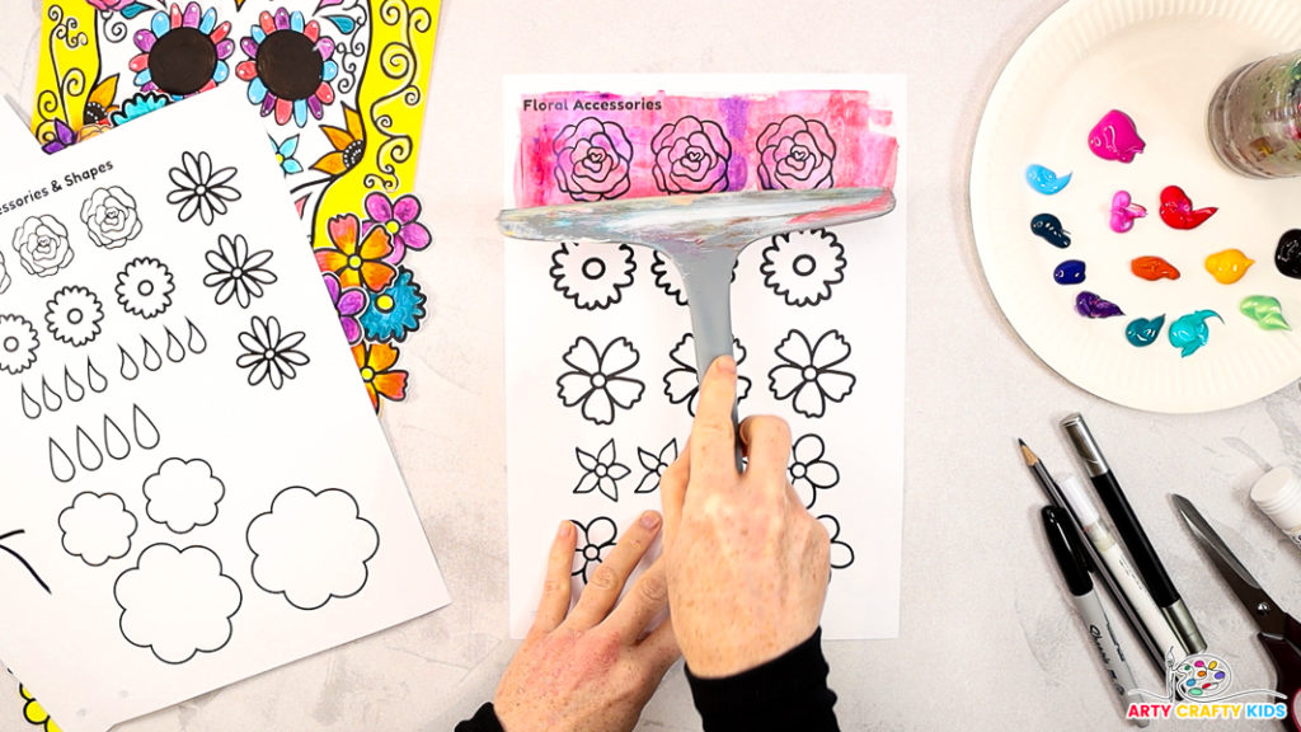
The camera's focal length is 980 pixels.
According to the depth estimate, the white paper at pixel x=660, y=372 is 516 millimetres from the camera.
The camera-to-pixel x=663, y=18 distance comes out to 511 millimetres.
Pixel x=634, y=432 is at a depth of 517 millimetres.
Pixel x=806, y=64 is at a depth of 511 millimetres.
